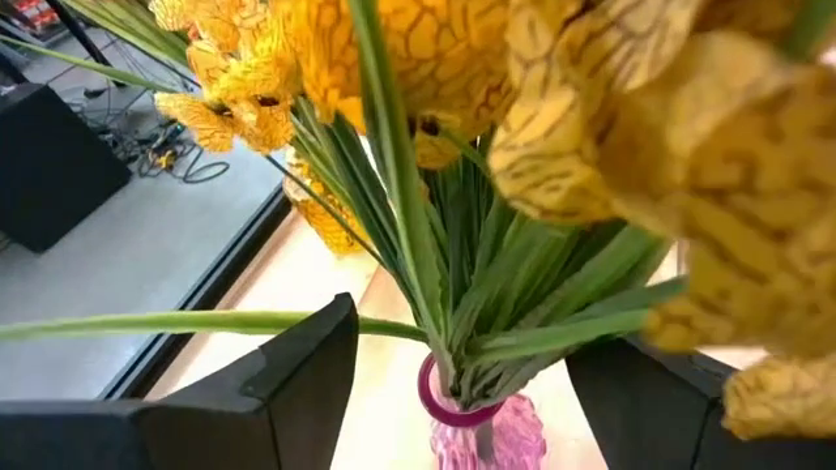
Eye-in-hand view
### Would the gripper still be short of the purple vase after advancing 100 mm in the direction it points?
nope

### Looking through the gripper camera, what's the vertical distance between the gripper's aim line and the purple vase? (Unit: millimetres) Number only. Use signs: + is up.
-96

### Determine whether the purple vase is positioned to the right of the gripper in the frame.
yep

